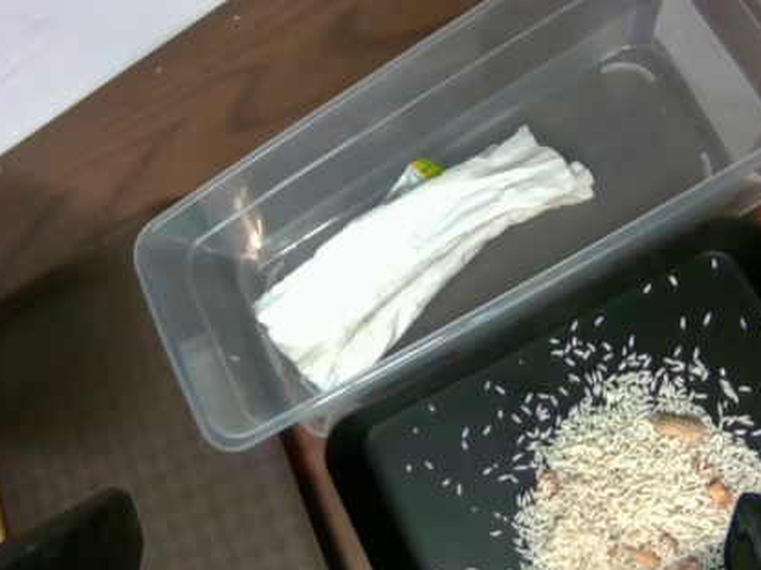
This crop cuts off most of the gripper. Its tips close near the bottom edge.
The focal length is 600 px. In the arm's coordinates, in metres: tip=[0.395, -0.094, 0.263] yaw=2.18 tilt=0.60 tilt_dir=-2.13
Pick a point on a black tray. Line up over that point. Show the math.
Black tray: pixel (424, 525)
Going straight down, the gripper lands at: (544, 441)
Error right in the picture ≈ -0.073 m
Error up in the picture ≈ -0.053 m
Picture right, in the arm's axes = (cos(yaw), sin(yaw)) = (cos(2.18), sin(2.18)) = (-0.572, 0.820)
Picture up, in the arm's axes = (-sin(yaw), cos(yaw)) = (-0.820, -0.572)
Move = error right × picture right + error up × picture up = -0.073 × (-0.572, 0.820) + (-0.053) × (-0.820, -0.572) = (0.085, -0.030) m
Target = tip + move = (0.395, -0.094) + (0.085, -0.030) = (0.480, -0.124) m
Distance to move = √(0.085² + (-0.030)²) = 0.090 m
Lined up already (within 0.02 m)? 0.090 ≥ 0.02, so no
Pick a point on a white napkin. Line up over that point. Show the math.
White napkin: pixel (340, 310)
Going straight down, the gripper lands at: (544, 441)
Error right in the picture ≈ -0.114 m
Error up in the picture ≈ 0.075 m
Picture right, in the arm's axes = (cos(yaw), sin(yaw)) = (cos(2.18), sin(2.18)) = (-0.572, 0.820)
Picture up, in the arm's axes = (-sin(yaw), cos(yaw)) = (-0.820, -0.572)
Move = error right × picture right + error up × picture up = -0.114 × (-0.572, 0.820) + 0.075 × (-0.820, -0.572) = (0.004, -0.136) m
Target = tip + move = (0.395, -0.094) + (0.004, -0.136) = (0.399, -0.230) m
Distance to move = √(0.004² + (-0.136)²) = 0.136 m
Lined up already (within 0.02 m)? 0.136 ≥ 0.02, so no
